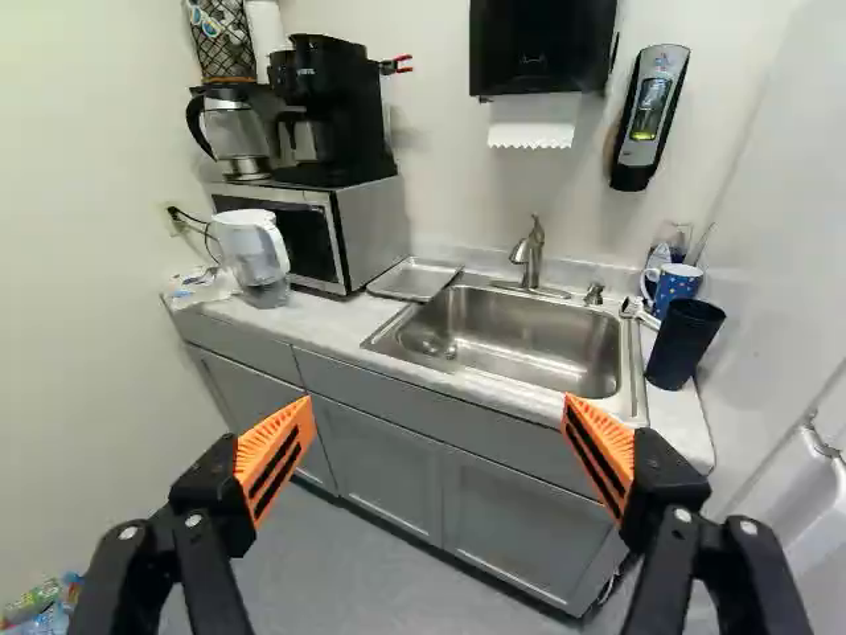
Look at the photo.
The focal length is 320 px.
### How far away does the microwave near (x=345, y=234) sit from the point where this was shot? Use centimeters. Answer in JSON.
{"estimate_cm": 82.8}

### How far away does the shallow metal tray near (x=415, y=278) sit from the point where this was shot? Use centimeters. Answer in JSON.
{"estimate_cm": 103.5}

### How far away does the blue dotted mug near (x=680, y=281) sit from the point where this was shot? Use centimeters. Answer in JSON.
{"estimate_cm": 74.2}

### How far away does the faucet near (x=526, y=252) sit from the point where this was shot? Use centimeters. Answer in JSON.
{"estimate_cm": 77.4}

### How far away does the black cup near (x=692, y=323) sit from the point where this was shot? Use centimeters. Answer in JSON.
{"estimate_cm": 52.7}

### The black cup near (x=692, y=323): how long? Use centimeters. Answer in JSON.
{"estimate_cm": 17.7}

